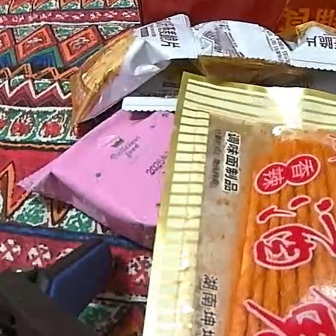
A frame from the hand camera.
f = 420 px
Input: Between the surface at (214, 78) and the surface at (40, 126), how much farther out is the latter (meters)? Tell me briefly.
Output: 0.036 m farther.
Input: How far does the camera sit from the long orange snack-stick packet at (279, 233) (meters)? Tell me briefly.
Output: 0.135 m or so.
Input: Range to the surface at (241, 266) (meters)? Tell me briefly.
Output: Around 0.131 m.
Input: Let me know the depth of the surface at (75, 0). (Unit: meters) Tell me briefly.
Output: 0.334 m, roughly.
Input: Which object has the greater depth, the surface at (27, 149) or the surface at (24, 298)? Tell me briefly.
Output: The surface at (27, 149), by depth.
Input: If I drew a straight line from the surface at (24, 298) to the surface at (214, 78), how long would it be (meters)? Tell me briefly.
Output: Roughly 0.132 m in a straight line.
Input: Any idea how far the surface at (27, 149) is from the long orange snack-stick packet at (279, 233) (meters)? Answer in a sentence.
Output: That's roughly 0.137 m.
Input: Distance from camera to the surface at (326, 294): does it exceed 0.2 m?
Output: no
